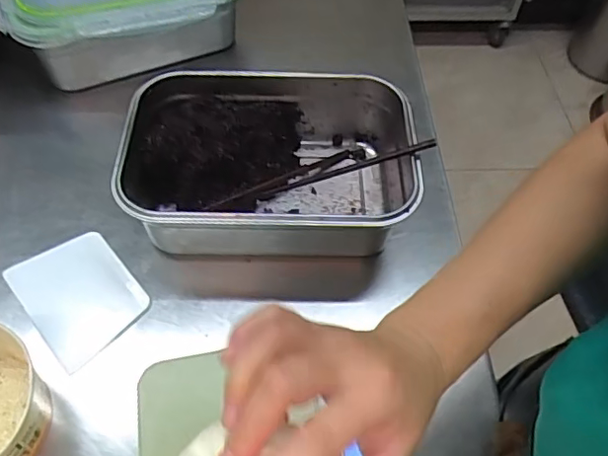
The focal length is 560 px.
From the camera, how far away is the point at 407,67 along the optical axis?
1085 mm

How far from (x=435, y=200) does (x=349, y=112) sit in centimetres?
13.7

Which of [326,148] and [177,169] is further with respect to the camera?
[326,148]

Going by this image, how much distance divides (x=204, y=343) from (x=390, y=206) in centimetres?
23.4

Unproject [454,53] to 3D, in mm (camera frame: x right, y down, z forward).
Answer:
(600, -694, 2213)

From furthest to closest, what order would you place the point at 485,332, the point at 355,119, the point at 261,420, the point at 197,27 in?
the point at 197,27 → the point at 355,119 → the point at 485,332 → the point at 261,420

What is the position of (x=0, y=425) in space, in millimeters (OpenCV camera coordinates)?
(-249, 162, 456)

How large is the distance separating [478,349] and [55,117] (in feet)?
1.94

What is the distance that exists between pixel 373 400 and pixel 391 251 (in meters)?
0.33

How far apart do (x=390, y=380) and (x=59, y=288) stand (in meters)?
0.40

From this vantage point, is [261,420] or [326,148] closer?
[261,420]

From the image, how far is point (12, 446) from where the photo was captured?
0.41 meters

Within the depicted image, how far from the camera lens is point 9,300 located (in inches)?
21.29

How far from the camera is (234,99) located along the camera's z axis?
0.61 meters

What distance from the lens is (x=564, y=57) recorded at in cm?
215.6

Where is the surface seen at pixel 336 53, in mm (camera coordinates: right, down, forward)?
(57, -309, 987)

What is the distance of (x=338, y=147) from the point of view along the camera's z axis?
2.152ft

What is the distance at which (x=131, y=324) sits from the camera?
52.1 cm

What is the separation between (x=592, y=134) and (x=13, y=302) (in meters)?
0.52

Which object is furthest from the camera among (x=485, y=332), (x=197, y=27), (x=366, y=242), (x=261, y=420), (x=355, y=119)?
(x=197, y=27)

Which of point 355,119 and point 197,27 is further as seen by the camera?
point 197,27

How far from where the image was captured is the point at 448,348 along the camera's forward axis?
0.32 meters

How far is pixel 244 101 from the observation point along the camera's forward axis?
24.04 inches
